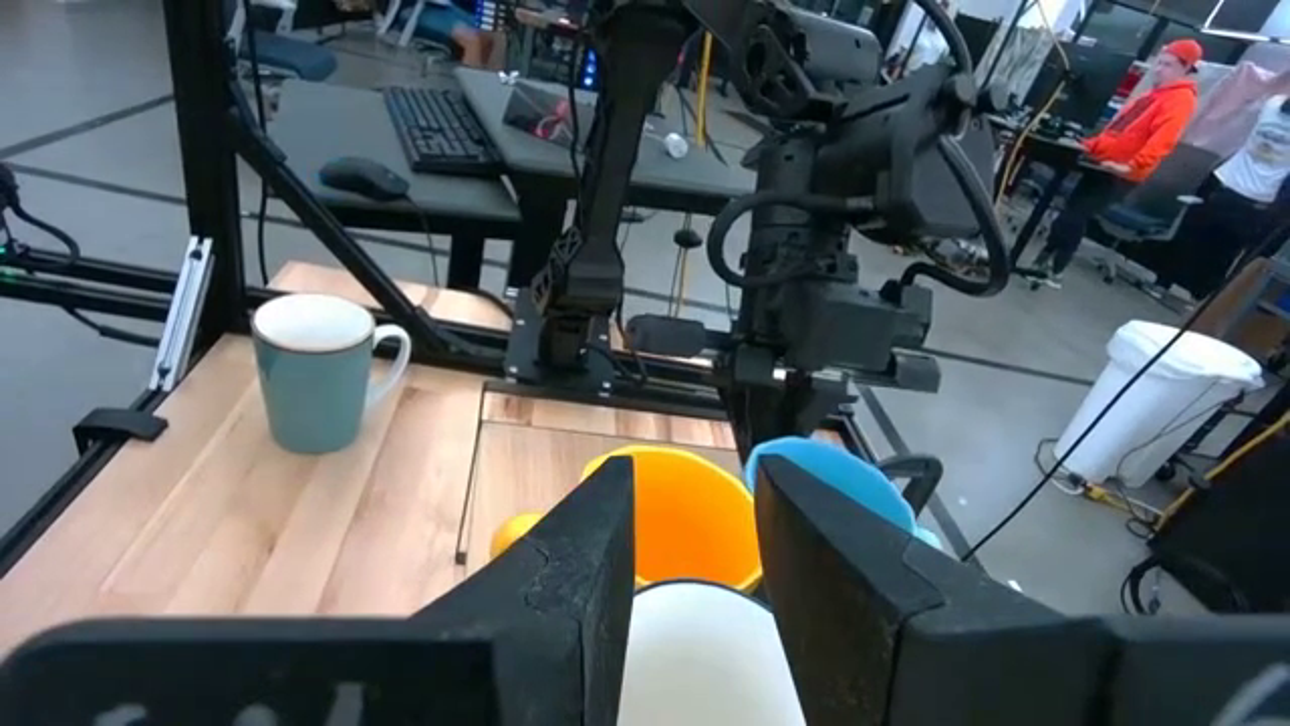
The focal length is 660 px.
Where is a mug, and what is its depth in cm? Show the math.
Pixel: (315, 331)
Edge pixels: (331, 297), (331, 450)
Size in pixels = 450 − 297 = 153 px
Real size ≈ 13.7 cm
Depth = focal length × real size / size in pixels = 660 × 13.7 / 153 = 59.1 cm
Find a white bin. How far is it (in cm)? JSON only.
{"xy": [1202, 372], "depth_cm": 220.4}
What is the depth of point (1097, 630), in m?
0.04
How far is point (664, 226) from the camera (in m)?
3.66
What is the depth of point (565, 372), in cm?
76.3
